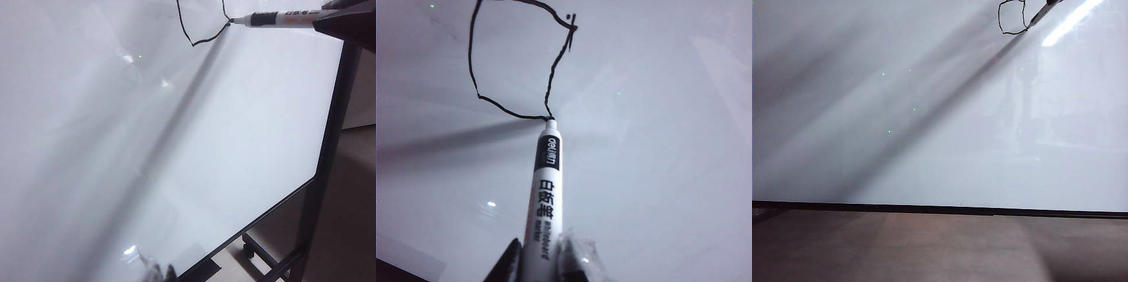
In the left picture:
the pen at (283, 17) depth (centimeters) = 27.4
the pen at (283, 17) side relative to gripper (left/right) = right
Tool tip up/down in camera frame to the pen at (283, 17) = up
